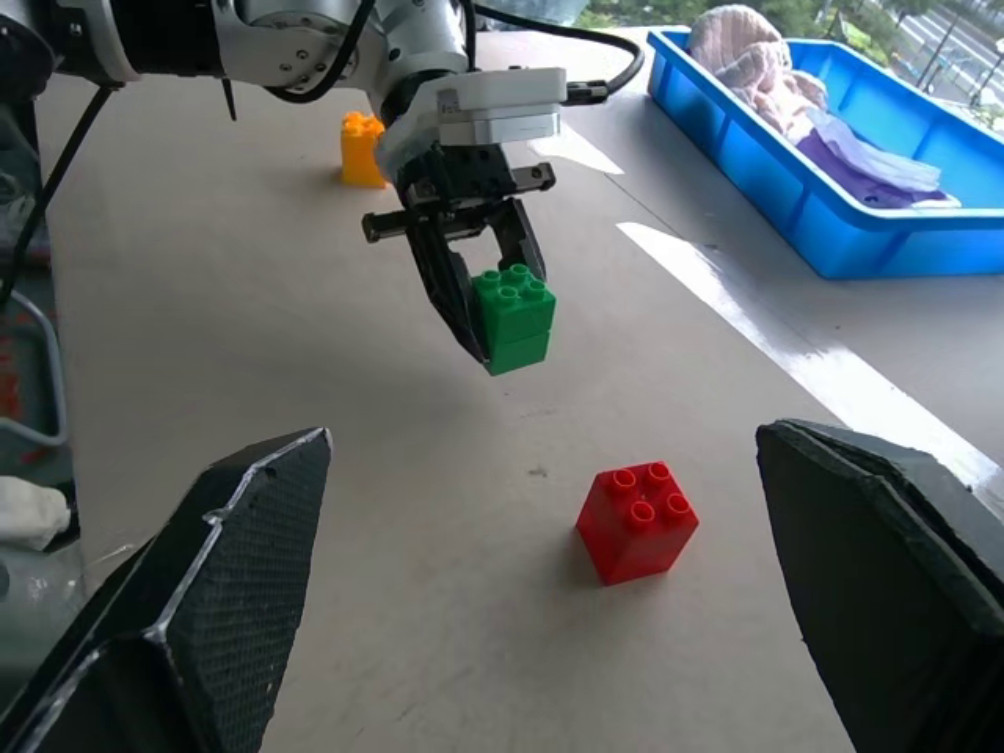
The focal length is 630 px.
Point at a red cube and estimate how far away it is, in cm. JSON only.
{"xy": [636, 524], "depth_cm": 21.5}
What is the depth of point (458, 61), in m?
0.290
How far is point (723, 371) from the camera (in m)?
0.333
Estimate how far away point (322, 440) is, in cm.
10.0
